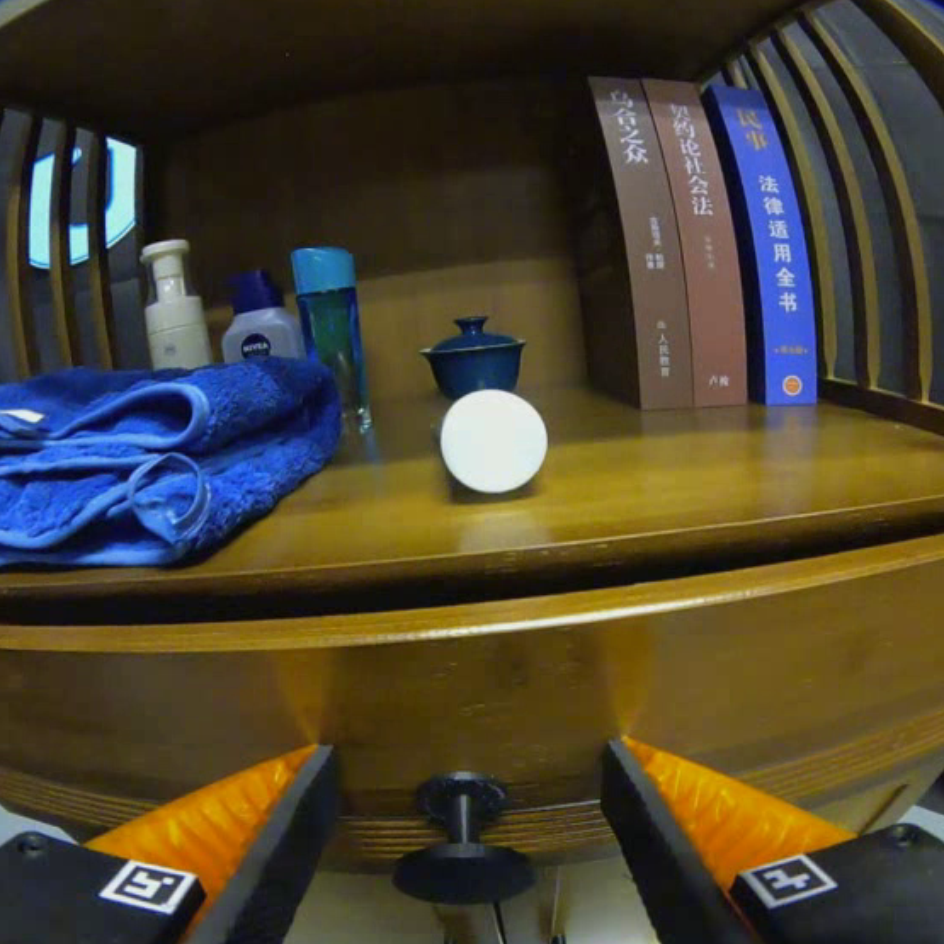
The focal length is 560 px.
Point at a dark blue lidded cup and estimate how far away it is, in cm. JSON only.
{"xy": [473, 356], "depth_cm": 34.6}
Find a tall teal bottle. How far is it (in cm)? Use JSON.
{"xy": [330, 325], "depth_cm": 32.5}
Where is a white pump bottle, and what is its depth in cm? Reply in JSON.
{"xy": [174, 308], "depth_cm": 32.0}
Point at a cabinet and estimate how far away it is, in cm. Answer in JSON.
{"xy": [866, 189], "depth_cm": 20.5}
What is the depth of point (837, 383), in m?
0.30
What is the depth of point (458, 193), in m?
0.40
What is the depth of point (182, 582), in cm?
15.4
